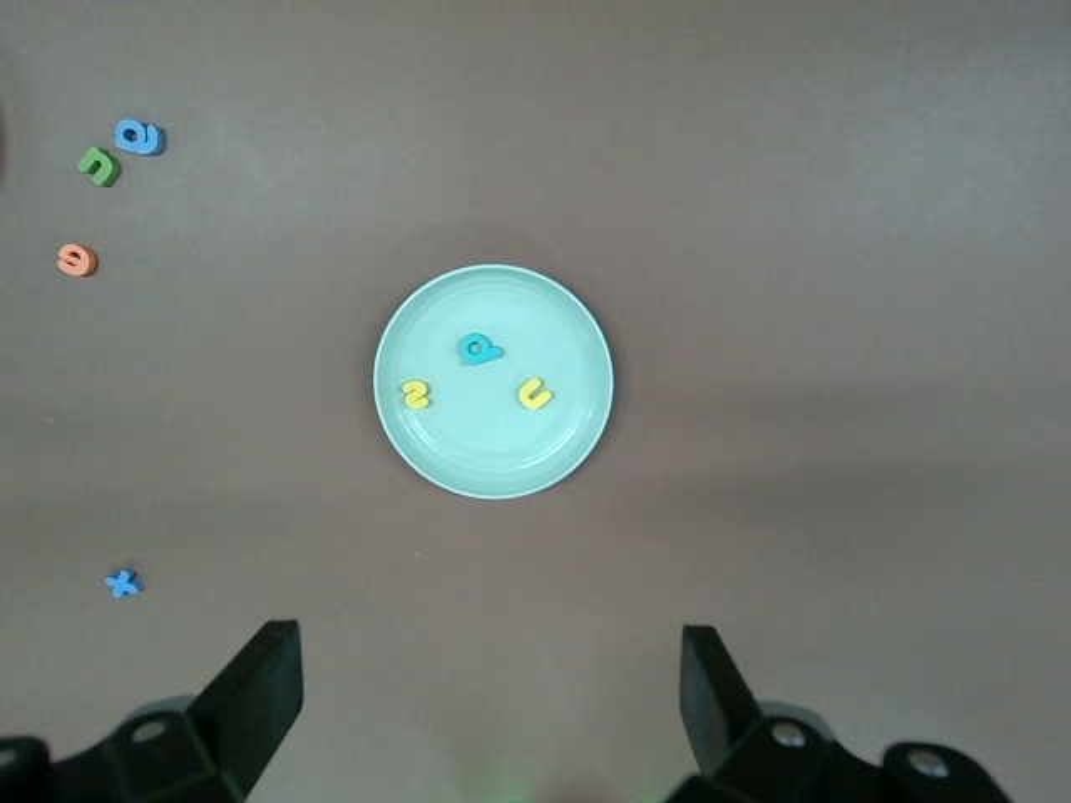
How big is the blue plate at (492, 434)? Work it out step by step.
Physical size ≈ 19.9 cm
Edges: (374, 381), (611, 381)
Size in pixels = 611 − 374 = 237 px
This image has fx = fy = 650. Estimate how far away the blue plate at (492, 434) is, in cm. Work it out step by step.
Distance from the camera = focal length × physical size ÷ size in pixels = 650 × 19.9 ÷ 237 = 54.6 cm
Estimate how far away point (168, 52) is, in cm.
50.8
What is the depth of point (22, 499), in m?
0.592
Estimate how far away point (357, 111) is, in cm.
51.6
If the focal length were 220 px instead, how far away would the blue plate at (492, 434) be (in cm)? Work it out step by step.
Distance from the camera = focal length × physical size ÷ size in pixels = 220 × 19.9 ÷ 237 = 18.5 cm
